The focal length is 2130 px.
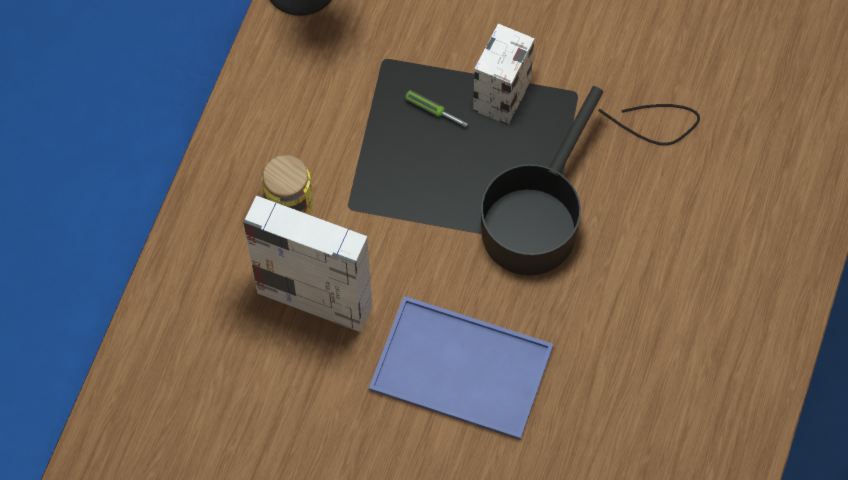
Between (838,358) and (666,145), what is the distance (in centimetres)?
99.9

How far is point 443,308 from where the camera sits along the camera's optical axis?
3.657 m

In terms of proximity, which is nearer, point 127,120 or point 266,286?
point 266,286

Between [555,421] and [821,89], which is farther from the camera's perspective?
[821,89]

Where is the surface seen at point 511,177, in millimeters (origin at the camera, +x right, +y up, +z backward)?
(151, 108, -3687)

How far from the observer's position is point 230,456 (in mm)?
3552

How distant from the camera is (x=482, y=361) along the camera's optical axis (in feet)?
11.859

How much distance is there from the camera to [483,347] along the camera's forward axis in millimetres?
3625

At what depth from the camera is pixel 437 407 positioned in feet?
11.719

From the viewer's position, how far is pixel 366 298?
3577 mm

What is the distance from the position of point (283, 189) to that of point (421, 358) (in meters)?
0.370

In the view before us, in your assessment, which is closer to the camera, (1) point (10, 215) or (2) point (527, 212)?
(2) point (527, 212)

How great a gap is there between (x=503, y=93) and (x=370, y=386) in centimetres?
56.1

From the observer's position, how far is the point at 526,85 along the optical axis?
12.489 feet

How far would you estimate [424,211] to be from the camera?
373.1cm

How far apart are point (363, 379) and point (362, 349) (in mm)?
54

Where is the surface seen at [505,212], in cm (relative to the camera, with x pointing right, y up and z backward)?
(14.2, 4.8, -372.5)

